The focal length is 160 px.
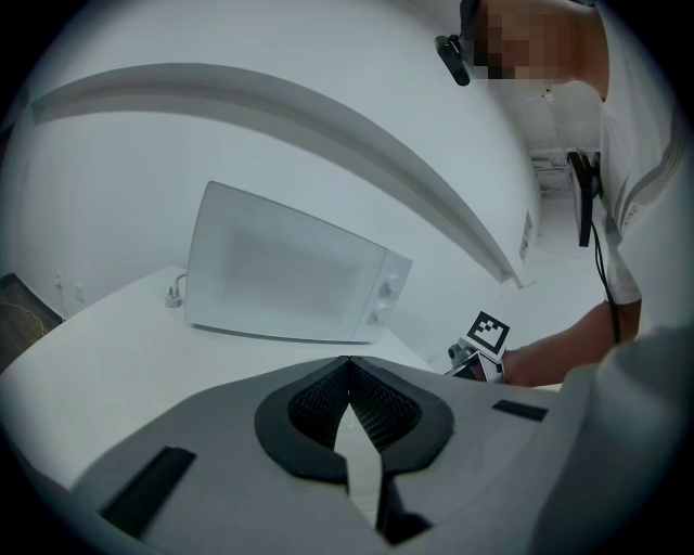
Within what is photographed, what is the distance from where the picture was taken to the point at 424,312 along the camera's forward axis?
108.5cm

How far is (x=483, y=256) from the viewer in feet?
4.024

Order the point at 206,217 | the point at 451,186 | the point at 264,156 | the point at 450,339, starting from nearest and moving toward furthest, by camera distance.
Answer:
the point at 206,217, the point at 264,156, the point at 451,186, the point at 450,339

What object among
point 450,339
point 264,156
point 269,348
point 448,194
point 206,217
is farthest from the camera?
point 450,339

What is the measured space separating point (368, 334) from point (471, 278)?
4.289 feet

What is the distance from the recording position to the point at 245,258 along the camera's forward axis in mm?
241

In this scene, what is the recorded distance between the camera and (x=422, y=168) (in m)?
0.656

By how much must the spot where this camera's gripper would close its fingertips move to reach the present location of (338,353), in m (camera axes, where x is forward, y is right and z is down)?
(0.242, -0.028, 0.124)

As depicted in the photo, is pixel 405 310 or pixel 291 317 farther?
pixel 405 310

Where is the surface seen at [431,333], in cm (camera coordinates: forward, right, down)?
(118.9, 66.6, 45.5)

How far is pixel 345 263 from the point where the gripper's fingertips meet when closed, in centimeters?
22.9

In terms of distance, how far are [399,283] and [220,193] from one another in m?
0.406

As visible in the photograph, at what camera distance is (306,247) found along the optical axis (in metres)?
0.283

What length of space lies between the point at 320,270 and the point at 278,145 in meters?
0.615

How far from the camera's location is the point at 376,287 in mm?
375

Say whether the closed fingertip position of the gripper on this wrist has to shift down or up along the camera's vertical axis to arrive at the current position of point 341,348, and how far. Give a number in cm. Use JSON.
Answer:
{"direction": "down", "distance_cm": 12.2}

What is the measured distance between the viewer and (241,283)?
248 mm

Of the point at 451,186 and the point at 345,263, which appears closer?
the point at 345,263

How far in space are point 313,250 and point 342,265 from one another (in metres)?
0.064

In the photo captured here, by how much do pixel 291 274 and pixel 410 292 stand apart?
0.855m

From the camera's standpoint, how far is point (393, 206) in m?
0.785

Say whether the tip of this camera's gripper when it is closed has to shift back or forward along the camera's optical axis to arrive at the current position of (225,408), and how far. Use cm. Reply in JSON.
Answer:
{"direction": "back", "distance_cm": 6.7}

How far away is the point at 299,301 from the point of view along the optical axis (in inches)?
12.00

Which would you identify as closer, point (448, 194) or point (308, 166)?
point (308, 166)

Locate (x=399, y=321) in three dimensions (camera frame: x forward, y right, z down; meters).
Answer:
(1.009, 0.335, 0.290)

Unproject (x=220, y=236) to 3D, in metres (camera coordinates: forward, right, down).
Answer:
(0.213, -0.197, -0.062)

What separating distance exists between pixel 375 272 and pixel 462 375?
253 millimetres
